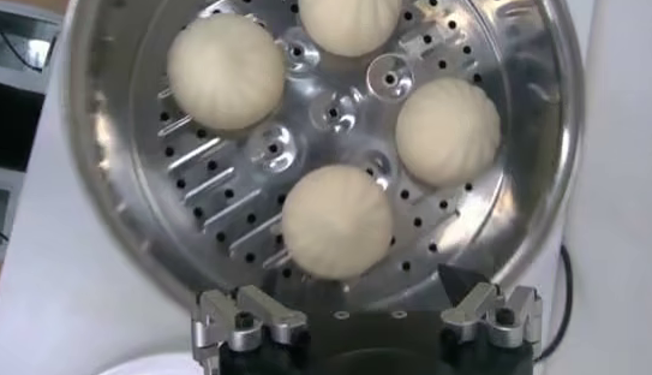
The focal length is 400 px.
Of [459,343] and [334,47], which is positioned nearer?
[459,343]

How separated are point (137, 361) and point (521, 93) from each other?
0.413 m

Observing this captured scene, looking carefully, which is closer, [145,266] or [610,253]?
[145,266]

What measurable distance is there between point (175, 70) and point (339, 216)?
0.136 meters

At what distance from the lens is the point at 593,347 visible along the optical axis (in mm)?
445

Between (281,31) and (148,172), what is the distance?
136mm

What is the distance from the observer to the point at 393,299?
28.8 cm

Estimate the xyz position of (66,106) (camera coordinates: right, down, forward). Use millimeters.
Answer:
(-131, -41, 203)

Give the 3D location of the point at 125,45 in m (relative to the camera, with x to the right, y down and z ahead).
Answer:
(-0.126, -0.090, 0.253)

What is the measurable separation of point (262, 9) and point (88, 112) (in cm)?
14.2

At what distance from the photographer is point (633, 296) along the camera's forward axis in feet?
1.481

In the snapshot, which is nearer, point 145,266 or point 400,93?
point 145,266

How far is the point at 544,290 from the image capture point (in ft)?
1.476

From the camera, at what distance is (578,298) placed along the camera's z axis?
449 mm

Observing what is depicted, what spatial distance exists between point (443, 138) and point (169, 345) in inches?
13.48

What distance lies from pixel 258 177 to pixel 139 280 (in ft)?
0.716

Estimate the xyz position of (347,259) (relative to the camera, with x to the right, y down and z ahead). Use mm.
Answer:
(13, 44, 243)

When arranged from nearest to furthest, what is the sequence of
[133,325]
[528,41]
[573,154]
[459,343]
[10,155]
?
[459,343] → [573,154] → [528,41] → [133,325] → [10,155]

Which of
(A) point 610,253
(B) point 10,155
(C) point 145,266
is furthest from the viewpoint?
(B) point 10,155

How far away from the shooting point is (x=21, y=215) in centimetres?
40.6

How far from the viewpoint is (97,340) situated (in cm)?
40.7

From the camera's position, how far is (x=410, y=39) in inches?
11.61

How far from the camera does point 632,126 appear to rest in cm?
46.8
